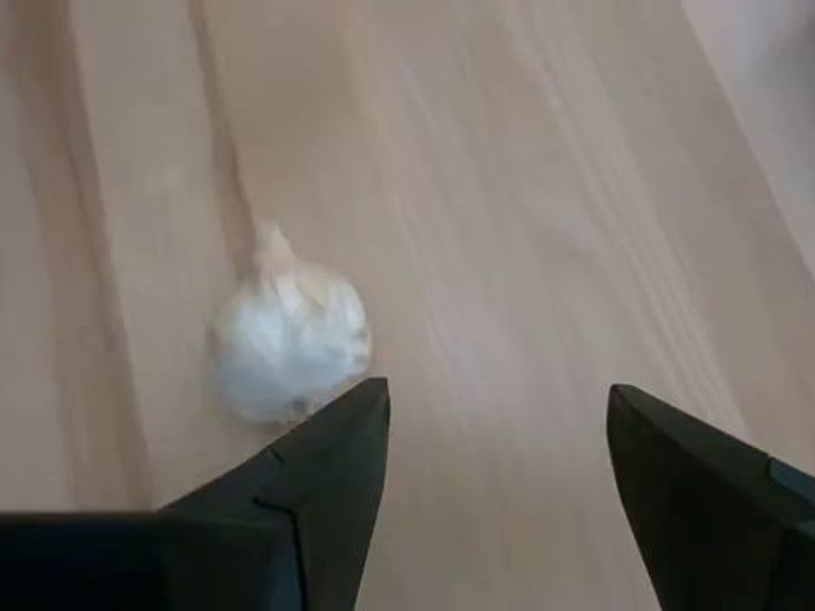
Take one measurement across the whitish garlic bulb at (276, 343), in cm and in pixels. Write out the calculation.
Actual size ≈ 4.4 cm
Opposite edges: (230, 403), (332, 272)
Size in pixels = √((332 − 230)² + (403 − 272)²) = 166 px
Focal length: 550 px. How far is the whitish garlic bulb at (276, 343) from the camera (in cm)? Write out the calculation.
Distance from the camera = focal length × actual size / size in pixels = 550 × 4.4 / 166 = 14.6 cm
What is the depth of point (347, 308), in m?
0.15
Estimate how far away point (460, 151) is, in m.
0.20
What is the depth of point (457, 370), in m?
0.18
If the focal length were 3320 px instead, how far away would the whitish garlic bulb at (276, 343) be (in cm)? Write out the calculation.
Distance from the camera = focal length × actual size / size in pixels = 3320 × 4.4 / 166 = 88.0 cm
